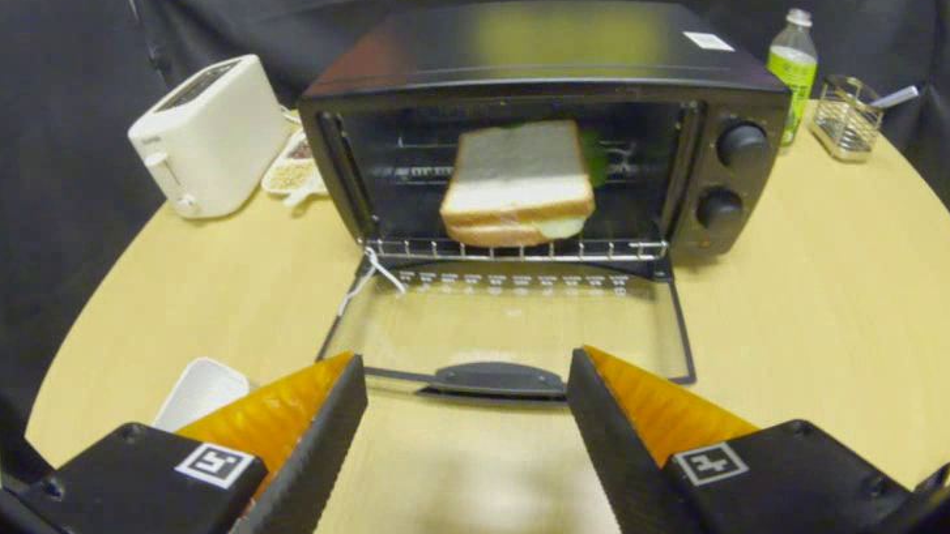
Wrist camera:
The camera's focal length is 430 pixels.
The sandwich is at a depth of 11.1 in.
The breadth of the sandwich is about 4.0 in.
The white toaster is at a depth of 16.1 in.
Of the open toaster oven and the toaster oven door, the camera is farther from the toaster oven door.
